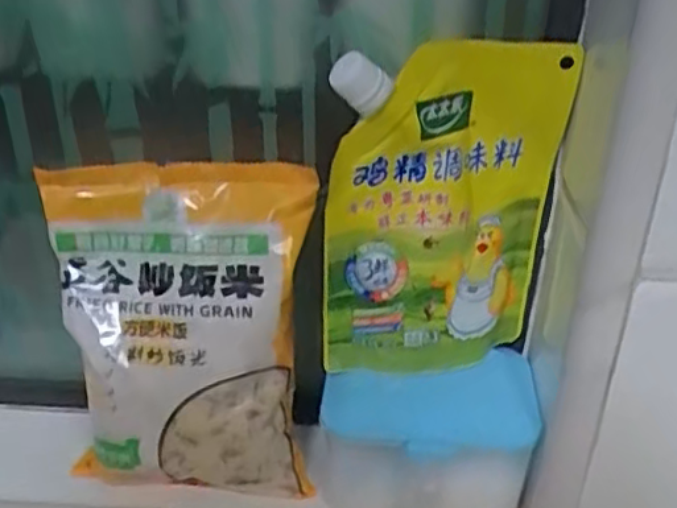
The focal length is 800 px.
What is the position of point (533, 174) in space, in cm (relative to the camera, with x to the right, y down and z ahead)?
(10.5, -4.3, 43.1)

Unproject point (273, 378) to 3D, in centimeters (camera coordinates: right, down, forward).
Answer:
(-3.6, 6.9, 44.0)

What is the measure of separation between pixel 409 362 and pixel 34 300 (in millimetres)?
236

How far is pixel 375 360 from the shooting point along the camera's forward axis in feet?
1.433

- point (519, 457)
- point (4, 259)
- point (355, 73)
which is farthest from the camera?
point (4, 259)

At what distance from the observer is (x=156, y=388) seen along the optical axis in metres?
0.424

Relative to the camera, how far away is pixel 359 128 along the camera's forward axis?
0.382m

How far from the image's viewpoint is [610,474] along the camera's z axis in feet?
1.300

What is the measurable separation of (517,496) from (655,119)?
0.228 meters

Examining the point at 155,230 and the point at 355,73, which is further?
the point at 155,230

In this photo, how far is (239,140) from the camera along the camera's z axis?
1.641ft

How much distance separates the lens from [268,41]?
0.436m

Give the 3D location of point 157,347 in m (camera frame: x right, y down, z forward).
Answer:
(-0.096, 0.050, 0.424)

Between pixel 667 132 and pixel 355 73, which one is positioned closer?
pixel 667 132

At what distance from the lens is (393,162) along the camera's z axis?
397 millimetres

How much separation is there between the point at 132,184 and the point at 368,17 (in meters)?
0.160

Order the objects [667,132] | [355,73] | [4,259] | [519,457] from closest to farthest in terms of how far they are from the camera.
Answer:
[667,132] < [355,73] < [519,457] < [4,259]

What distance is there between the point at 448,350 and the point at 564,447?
8.0 centimetres

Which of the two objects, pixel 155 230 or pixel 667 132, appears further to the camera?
pixel 155 230

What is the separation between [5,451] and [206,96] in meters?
0.293

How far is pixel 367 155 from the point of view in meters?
0.390

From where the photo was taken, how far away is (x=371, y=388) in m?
0.442

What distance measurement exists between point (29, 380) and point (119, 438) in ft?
0.465
